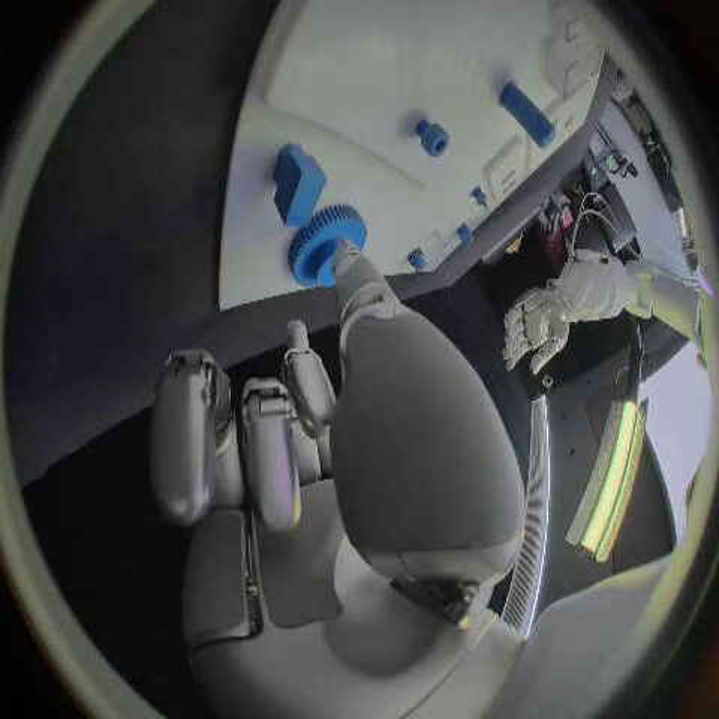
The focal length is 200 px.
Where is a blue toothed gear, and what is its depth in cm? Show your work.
Pixel: (313, 247)
Edges: (298, 280), (352, 210)
Size in pixels = sqrt((352 - 298)^2 + (280 - 210)^2) = 88 px
Physical size: about 5.5 cm
Distance from the camera = focal length * physical size / size in pixels = 200 * 5.5 / 88 = 12.5 cm
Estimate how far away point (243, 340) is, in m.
0.203
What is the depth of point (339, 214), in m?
0.117
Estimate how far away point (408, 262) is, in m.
0.281
